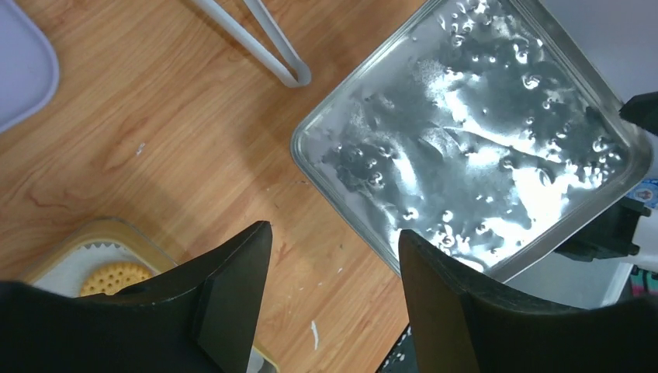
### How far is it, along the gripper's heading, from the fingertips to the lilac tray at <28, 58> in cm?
10.8 cm

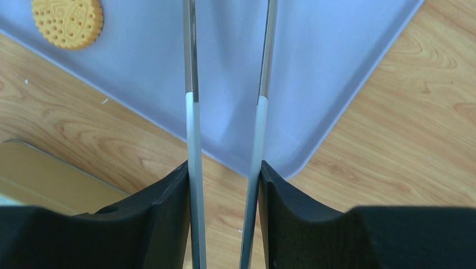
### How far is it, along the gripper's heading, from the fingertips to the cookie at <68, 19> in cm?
9.3 cm

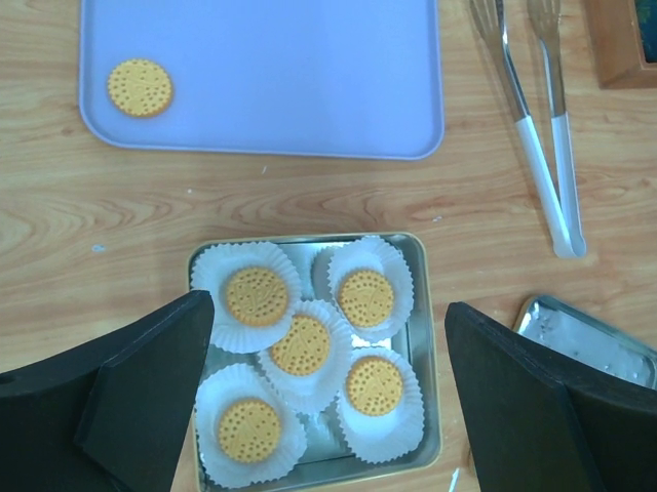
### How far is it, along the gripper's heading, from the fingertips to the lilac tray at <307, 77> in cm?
29.0 cm

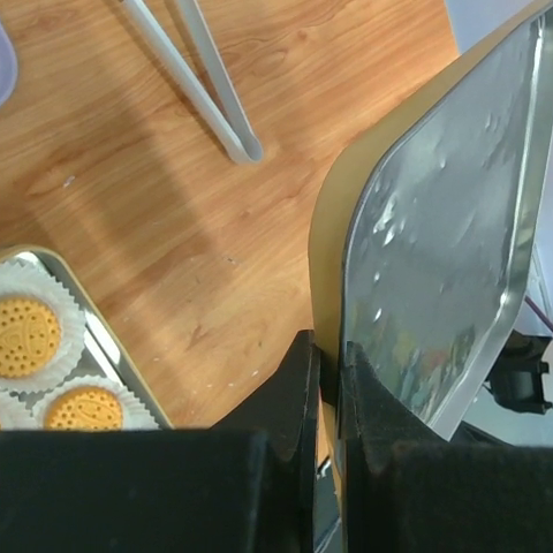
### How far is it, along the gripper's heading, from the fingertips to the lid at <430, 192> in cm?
5.3 cm

